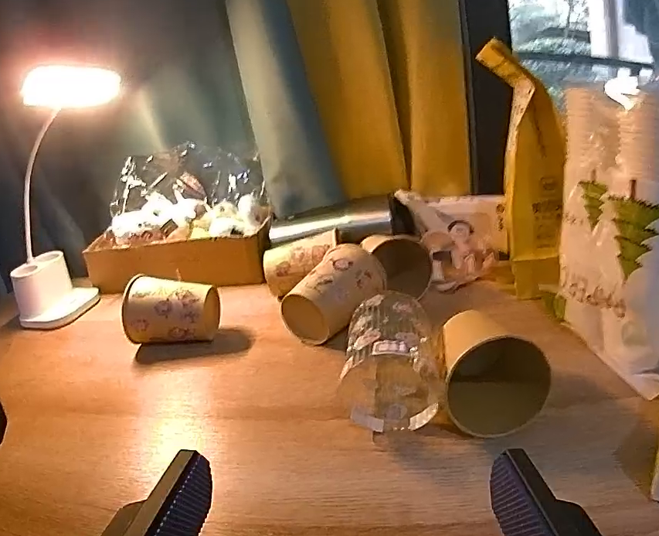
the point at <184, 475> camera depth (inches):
3.9
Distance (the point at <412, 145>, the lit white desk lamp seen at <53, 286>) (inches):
19.7
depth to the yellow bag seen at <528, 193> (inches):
17.1
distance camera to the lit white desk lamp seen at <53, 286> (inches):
22.1
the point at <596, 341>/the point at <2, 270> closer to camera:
point at <596, 341>
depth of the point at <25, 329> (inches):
21.1
